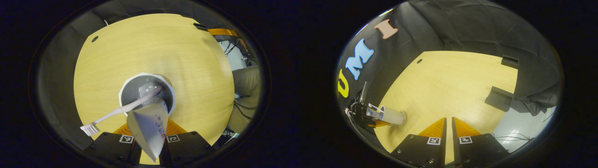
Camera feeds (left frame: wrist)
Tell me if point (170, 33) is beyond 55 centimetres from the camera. Nope
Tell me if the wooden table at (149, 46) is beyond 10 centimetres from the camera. Yep
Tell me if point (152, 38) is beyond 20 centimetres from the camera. Yep
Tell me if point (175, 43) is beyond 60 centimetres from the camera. Nope
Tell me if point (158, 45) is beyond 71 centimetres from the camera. Nope
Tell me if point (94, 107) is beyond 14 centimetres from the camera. Yep
